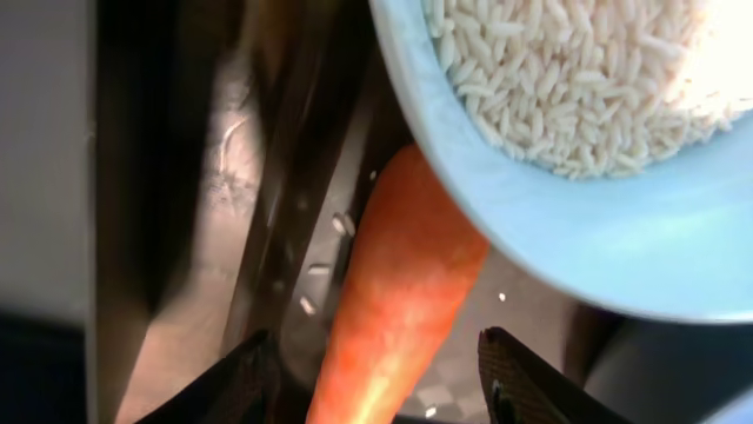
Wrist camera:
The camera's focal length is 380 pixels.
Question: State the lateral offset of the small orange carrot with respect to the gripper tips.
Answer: 0.5 centimeters to the right

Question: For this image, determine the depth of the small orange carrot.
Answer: 8.2 centimeters

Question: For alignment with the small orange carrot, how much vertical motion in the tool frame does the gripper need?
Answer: 2.0 centimeters up

